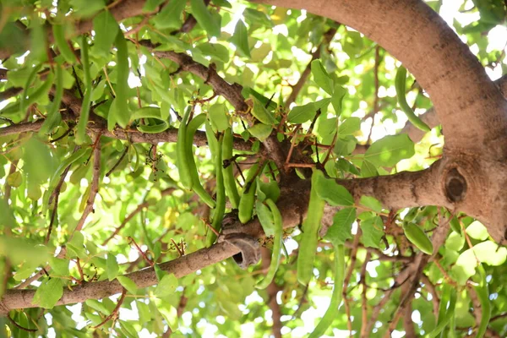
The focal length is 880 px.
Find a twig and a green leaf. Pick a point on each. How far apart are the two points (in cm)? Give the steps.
Twig: at (92, 187), depth ~ 132.6 cm
Green leaf: at (389, 150), depth ~ 112.9 cm
Difference across the image ~ 42.3 cm
Depth difference = 132.6 - 112.9 = 19.7 cm
Straight-line distance = sqrt(difference across the image**2 + depth difference**2) = sqrt(42.3**2 + 19.7**2) = 46.7 cm
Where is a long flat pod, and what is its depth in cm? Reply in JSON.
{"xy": [310, 232], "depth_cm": 106.2}
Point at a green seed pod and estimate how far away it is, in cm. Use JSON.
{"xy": [417, 237], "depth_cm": 110.3}
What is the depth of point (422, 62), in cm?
102.2
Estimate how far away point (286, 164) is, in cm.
113.7
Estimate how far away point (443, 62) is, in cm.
101.0
